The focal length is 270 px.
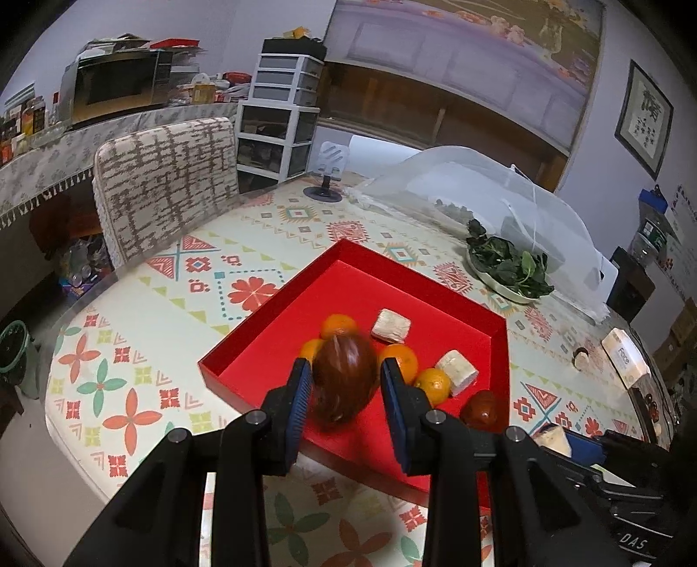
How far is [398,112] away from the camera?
1.30 m

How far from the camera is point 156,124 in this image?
74.5cm

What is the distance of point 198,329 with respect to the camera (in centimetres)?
21.6

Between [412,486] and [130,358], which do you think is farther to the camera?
[130,358]

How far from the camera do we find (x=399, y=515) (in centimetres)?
13.8

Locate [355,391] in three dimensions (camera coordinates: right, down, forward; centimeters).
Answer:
(0.4, 4.1, 11.1)

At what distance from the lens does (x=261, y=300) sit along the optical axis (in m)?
0.26

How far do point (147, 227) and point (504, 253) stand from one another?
2.230 feet

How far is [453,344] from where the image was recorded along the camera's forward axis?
0.926 feet

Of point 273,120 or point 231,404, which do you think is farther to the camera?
point 273,120

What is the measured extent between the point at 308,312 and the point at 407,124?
1.54 meters

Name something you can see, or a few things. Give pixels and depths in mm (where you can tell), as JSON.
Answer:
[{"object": "translucent mesh food cover", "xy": [479, 192]}, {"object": "glossy brown date", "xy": [343, 379], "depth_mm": 108}, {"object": "small carton", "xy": [625, 356]}, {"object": "patterned tablecloth", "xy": [183, 279], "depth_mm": 254}, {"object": "shallow red tray", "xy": [430, 308], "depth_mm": 318}]

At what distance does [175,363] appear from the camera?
0.601 ft

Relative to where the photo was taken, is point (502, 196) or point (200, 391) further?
point (502, 196)

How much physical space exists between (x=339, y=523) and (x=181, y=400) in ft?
0.47

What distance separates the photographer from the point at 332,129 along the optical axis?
1.38m

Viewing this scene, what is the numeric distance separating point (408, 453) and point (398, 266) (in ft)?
0.87

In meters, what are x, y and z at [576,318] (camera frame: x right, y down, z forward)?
(0.530, 0.053, 0.446)
